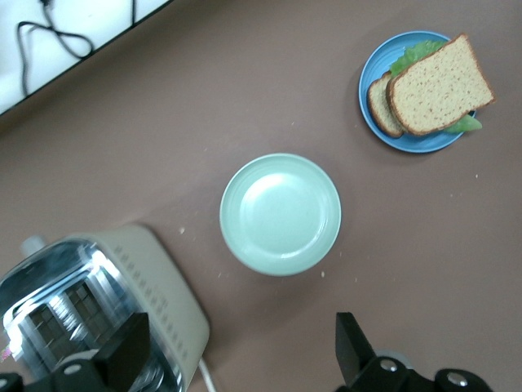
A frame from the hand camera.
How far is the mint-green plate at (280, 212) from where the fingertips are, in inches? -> 14.8 in.
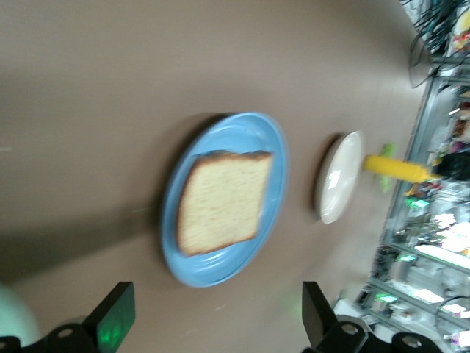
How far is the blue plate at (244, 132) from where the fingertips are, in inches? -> 7.7 in.
